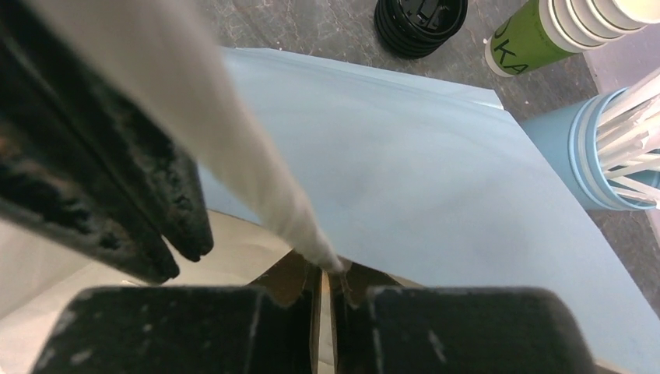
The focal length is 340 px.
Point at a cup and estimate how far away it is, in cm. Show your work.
Position in the image: (559, 132)
Edge pixels: (572, 105), (598, 208)
Apparent span = sqrt((598 - 572)^2 + (208 - 105)^2) = 106 px
True span: about 9.5 cm
Depth = focal length * true span / apparent span = 340 * 9.5 / 106 = 30.5 cm
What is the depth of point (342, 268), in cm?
9.1
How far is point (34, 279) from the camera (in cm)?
27.4
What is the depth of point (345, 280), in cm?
8.1
